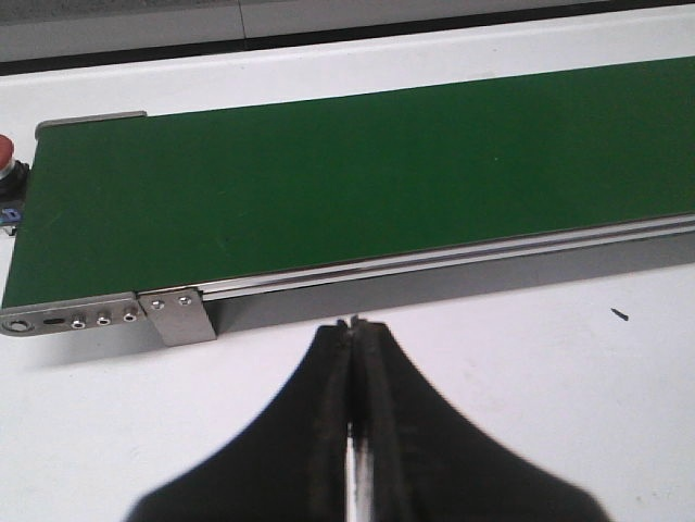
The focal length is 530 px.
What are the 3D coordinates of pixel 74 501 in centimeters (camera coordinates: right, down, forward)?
(-15.8, 15.2, 30.9)

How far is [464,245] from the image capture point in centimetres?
33.3

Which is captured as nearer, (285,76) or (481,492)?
(481,492)

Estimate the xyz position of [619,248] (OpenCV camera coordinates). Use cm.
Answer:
(21.2, 0.9, 42.0)

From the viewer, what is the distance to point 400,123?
1.292 ft

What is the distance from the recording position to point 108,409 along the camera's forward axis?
34.0cm

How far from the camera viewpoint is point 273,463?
0.066 meters

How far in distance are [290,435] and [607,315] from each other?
0.368 metres

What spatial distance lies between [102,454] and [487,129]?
1.091 ft

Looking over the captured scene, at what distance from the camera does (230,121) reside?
0.394 m

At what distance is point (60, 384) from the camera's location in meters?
0.349

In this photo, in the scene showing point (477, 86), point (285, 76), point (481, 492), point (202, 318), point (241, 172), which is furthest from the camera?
point (285, 76)

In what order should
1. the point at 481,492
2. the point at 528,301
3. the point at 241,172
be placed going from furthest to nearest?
the point at 528,301, the point at 241,172, the point at 481,492

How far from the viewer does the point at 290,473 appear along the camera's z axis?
0.210ft

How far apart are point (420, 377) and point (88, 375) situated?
327 mm

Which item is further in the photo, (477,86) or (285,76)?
(285,76)

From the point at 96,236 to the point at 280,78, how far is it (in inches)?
10.40

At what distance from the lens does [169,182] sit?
361mm

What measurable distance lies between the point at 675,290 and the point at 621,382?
0.303 ft

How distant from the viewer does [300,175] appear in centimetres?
36.5

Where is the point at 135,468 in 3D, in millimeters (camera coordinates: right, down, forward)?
(-127, 138, 320)

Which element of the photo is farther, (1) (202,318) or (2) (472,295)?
(2) (472,295)

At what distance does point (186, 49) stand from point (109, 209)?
267mm
